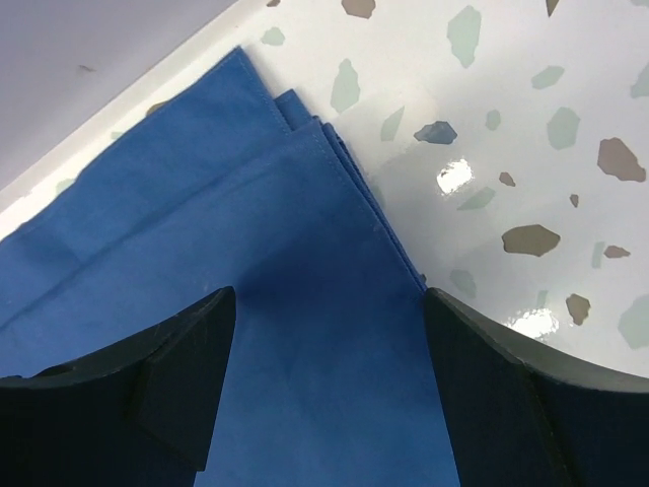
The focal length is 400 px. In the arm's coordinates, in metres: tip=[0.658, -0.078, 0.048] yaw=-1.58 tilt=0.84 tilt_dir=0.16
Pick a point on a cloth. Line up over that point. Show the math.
Cloth: pixel (230, 190)
Where the gripper would land: (334, 292)
Gap right in the image ≈ -0.042 m
Gap up in the image ≈ 0.042 m
Image right, in the arm's axes = (cos(yaw), sin(yaw)) = (cos(-1.58), sin(-1.58)) = (-0.009, -1.000)
Image up, in the arm's axes = (-sin(yaw), cos(yaw)) = (1.000, -0.009)
Move = gap right × image right + gap up × image up = -0.042 × (-0.009, -1.000) + 0.042 × (1.000, -0.009) = (0.042, 0.042) m
Target = tip + move = (0.658, -0.078) + (0.042, 0.042) = (0.700, -0.036) m
Length of the move = √(0.042² + 0.042²) = 0.059 m
Lined up to begin with (within 0.02 m)? 0.059 ≥ 0.02, so no
